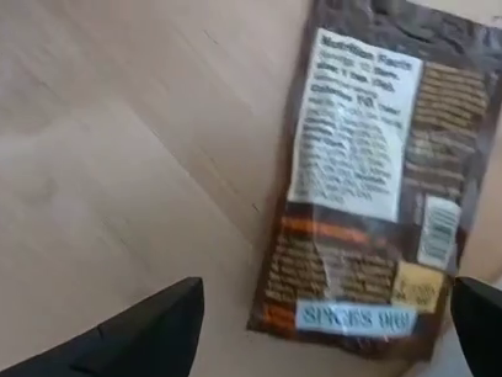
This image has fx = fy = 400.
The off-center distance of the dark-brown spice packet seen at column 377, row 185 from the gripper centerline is 2.2 cm right.
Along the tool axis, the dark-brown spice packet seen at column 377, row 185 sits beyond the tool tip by 4.8 cm.
